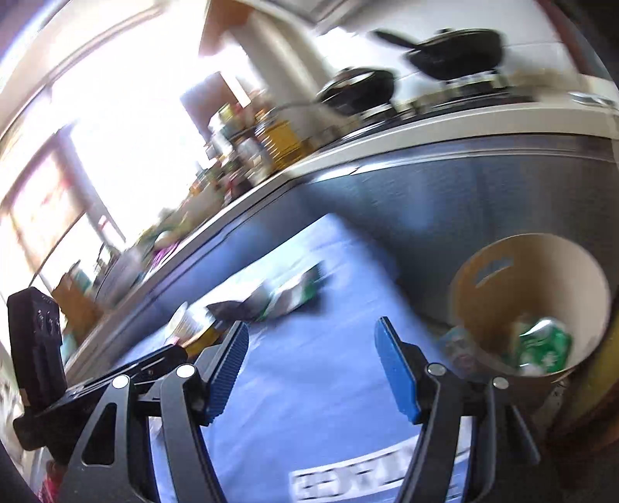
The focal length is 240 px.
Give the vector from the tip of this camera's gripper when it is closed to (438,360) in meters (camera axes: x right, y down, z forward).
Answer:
(0.100, 0.039, 0.030)

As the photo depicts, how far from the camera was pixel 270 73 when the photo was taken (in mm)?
1033

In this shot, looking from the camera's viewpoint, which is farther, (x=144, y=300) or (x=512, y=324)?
(x=144, y=300)

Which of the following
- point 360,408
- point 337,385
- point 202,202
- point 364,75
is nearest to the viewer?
point 360,408

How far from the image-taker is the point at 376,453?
134 millimetres

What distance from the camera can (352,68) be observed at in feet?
1.786

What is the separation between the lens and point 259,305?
0.342 metres

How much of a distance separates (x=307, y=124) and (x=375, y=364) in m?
1.361

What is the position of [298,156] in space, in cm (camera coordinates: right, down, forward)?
(-7.2, -57.7, 116.4)

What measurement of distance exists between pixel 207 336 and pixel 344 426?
0.273m

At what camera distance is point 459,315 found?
0.735 ft

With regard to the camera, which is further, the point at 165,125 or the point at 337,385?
the point at 165,125

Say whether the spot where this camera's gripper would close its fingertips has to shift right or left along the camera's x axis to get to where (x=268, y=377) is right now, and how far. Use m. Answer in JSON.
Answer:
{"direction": "left", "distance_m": 0.052}

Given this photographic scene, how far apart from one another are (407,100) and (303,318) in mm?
1059

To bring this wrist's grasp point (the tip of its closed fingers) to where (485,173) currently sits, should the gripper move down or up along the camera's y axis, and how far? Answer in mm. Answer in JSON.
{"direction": "up", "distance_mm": 220}

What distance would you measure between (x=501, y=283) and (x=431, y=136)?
1.055 ft

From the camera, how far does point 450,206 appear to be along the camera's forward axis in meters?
0.489

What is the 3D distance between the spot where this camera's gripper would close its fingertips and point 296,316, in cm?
17.1

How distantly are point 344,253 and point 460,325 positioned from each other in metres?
0.197

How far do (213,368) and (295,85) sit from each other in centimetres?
147.6

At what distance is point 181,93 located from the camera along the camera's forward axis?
1119mm

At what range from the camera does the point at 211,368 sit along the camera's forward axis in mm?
79

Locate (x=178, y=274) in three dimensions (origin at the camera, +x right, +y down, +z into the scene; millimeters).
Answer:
(-520, 36, 819)

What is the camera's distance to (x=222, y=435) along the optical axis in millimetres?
210

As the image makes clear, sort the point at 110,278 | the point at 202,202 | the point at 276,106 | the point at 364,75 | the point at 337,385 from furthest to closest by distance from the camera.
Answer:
the point at 202,202
the point at 276,106
the point at 110,278
the point at 364,75
the point at 337,385

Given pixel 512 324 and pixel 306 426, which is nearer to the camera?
pixel 306 426

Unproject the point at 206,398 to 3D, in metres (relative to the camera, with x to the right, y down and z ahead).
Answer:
(-0.036, 0.046, 0.066)
